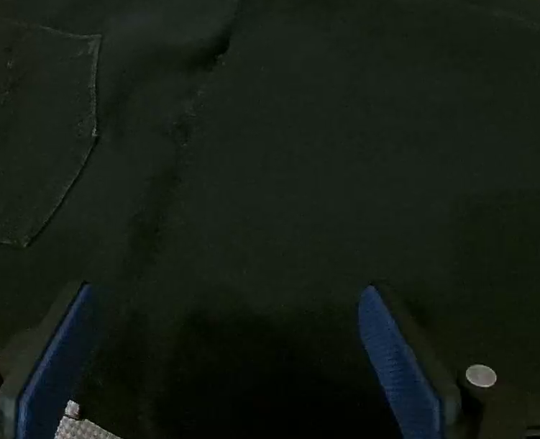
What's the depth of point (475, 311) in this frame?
13.5 cm.
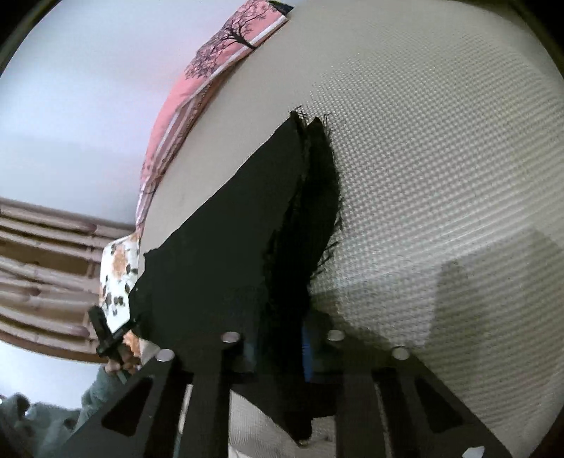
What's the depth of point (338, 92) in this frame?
14.3 cm.
